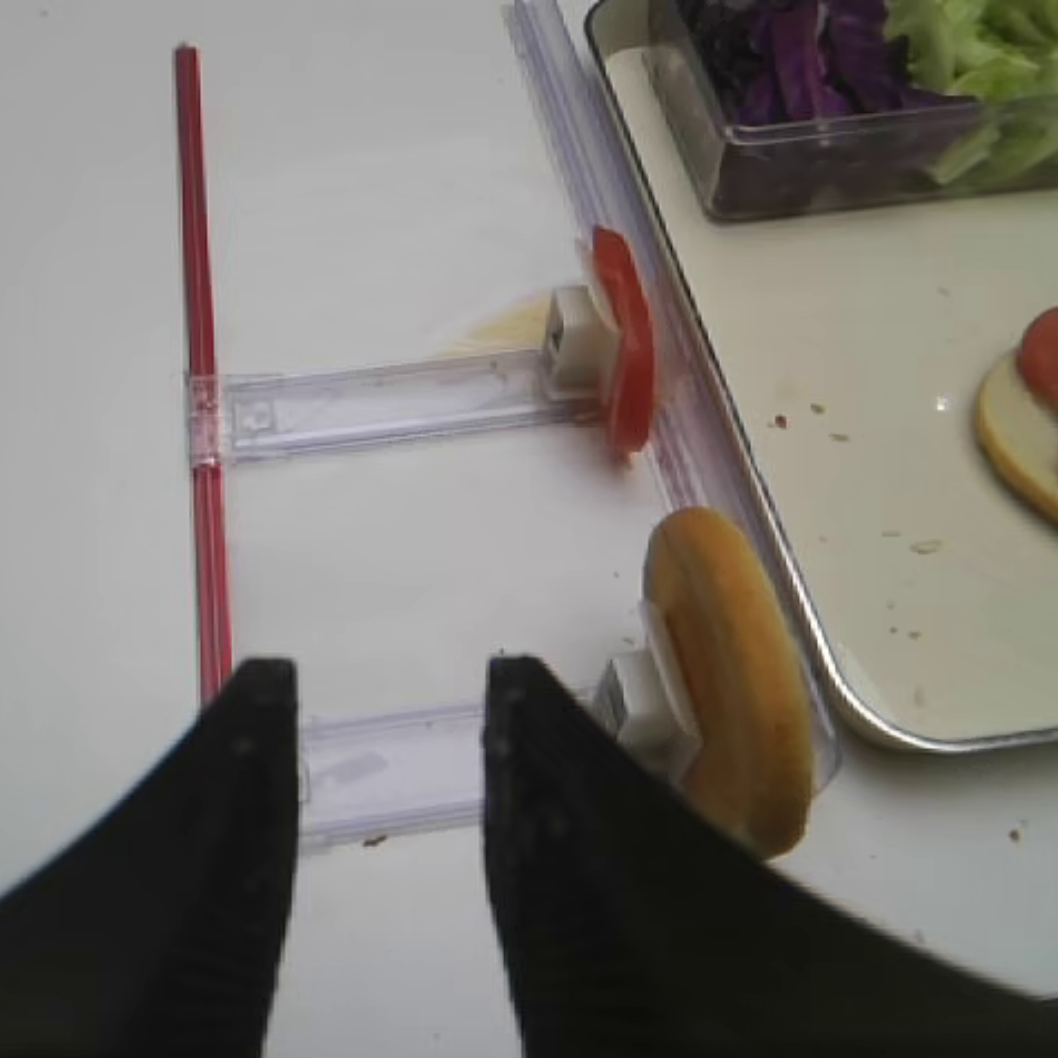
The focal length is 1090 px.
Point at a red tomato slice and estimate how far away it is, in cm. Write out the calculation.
Pixel: (633, 384)
Edge pixels: (618, 235), (635, 451)
Size in pixels = sqrt((635 - 618)^2 + (451 - 235)^2) = 217 px
Actual size ≈ 7.0 cm
Distance = focal length * actual size / size in pixels = 1090 * 7.0 / 217 = 35.2 cm
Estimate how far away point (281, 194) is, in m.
0.452
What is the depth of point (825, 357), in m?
0.389
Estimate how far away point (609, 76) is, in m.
0.477
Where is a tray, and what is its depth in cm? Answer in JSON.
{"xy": [949, 602], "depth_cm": 33.6}
